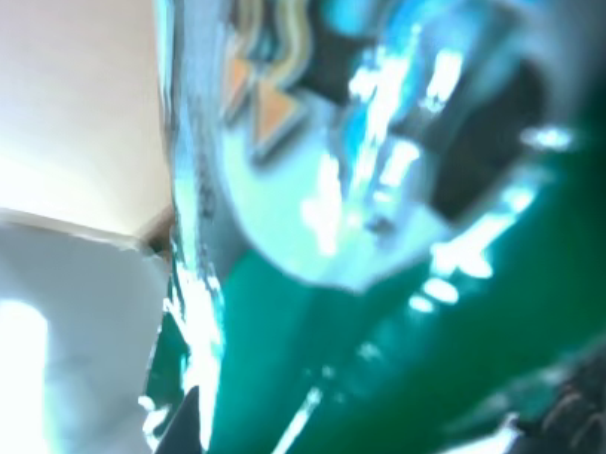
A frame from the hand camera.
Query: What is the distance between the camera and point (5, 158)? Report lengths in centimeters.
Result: 65.6 cm
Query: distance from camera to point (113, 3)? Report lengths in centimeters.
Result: 56.0 cm
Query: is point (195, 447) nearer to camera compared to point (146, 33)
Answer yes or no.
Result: yes
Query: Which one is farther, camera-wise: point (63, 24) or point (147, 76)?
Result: point (147, 76)
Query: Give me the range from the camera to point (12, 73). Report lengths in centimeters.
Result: 55.7 cm
